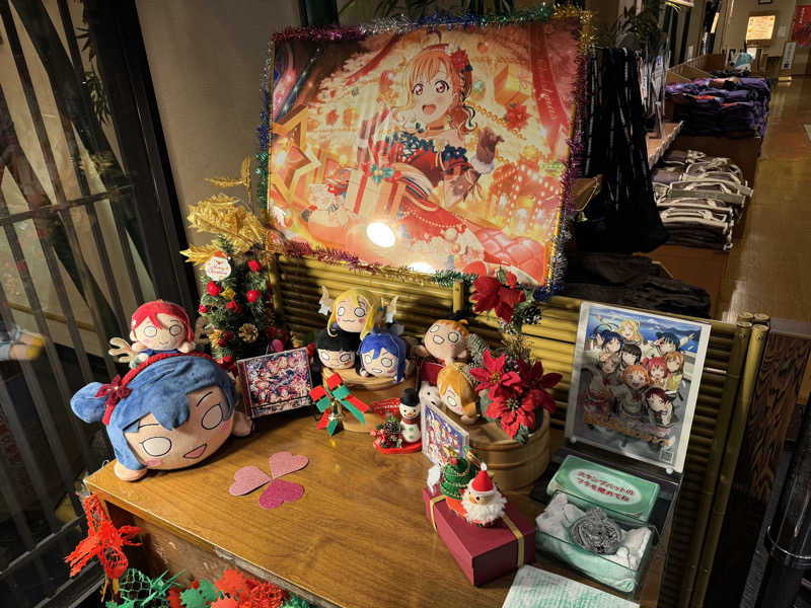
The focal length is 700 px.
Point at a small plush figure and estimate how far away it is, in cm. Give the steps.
Position in the image: (163, 413)
Edges: (80, 418), (234, 403)
Size in the image = √((234 − 80)² + (418 − 403)²) = 155 px
Physical size ≈ 29.5 cm
Depth = focal length × physical size ÷ size in the image = 700 × 29.5 ÷ 155 = 133.2 cm
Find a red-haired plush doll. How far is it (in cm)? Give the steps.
Position in the image: (155, 332)
Edges: (109, 353), (188, 318)
Size in the image = √((188 − 109)² + (353 − 318)²) = 86 px
Physical size ≈ 17.0 cm
Depth = focal length × physical size ÷ size in the image = 700 × 17.0 ÷ 86 = 138.4 cm
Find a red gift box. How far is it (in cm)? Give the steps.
Position in the image: (483, 541)
Edges: (426, 516), (533, 560)
Size in the image = √((533 − 426)² + (560 − 516)²) = 116 px
Physical size ≈ 18.7 cm
Depth = focal length × physical size ÷ size in the image = 700 × 18.7 ÷ 116 = 112.8 cm
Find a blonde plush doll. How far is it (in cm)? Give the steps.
Position in the image: (356, 311)
Edges: (319, 310), (394, 313)
Size in the image = √((394 − 319)² + (313 − 310)²) = 75 px
Physical size ≈ 15.4 cm
Depth = focal length × physical size ÷ size in the image = 700 × 15.4 ÷ 75 = 143.7 cm
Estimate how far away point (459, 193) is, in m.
1.426
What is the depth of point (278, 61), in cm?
162.6
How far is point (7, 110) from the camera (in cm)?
148.3
